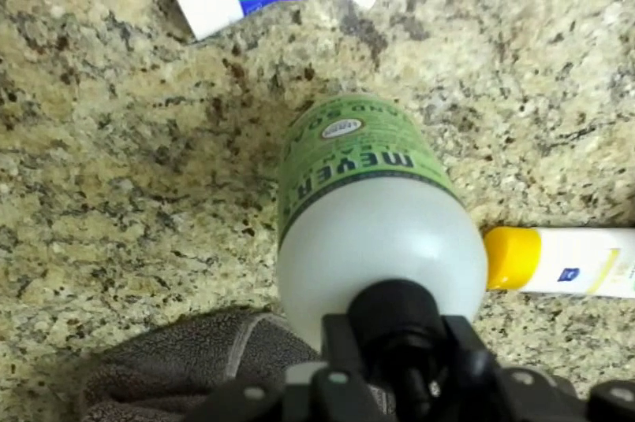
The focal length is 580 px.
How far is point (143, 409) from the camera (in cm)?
31.5
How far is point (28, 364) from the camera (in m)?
0.39
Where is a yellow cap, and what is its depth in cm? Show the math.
Pixel: (510, 244)
Edge pixels: (512, 227), (512, 289)
Size in pixels = 289 - 227 = 62 px
Actual size: about 3.9 cm
Distance from the camera = focal length * actual size / size in pixels = 580 * 3.9 / 62 = 36.5 cm
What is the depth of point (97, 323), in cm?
37.6
